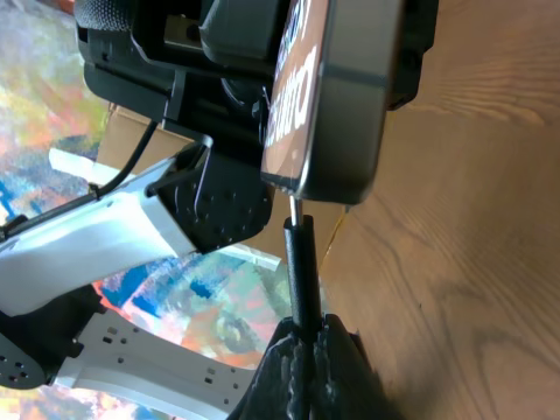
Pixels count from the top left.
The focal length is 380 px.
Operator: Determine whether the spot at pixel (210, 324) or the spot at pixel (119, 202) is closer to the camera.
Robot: the spot at pixel (119, 202)
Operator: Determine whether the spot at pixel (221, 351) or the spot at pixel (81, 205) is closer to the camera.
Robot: the spot at pixel (81, 205)
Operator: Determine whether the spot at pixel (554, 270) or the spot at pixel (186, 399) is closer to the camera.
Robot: the spot at pixel (554, 270)
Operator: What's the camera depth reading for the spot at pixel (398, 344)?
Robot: about 49.1 centimetres
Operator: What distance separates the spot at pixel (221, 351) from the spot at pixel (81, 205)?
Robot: about 86.9 centimetres
